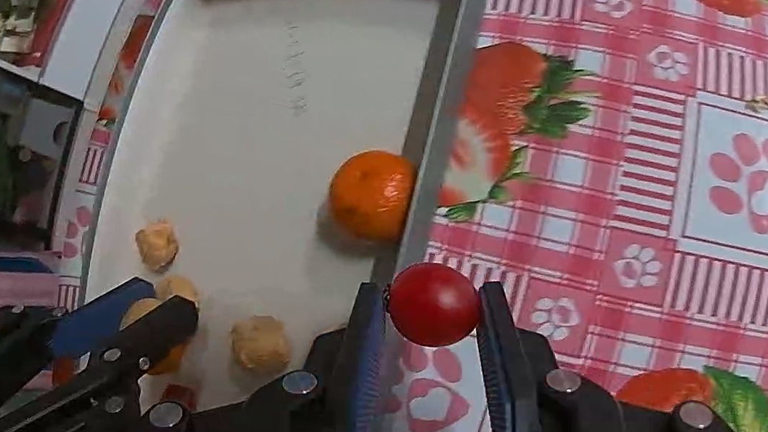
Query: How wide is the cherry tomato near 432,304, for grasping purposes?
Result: 2.4 cm
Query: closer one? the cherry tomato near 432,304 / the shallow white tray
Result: The cherry tomato
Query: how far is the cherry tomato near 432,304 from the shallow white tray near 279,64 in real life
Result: 18.7 cm
